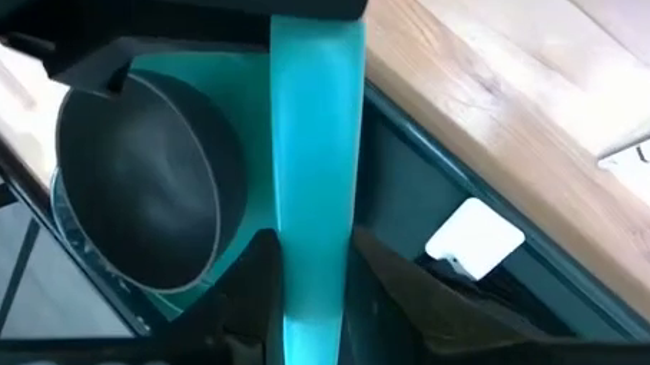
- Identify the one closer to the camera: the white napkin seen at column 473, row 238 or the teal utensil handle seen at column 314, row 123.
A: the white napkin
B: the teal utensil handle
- B: the teal utensil handle
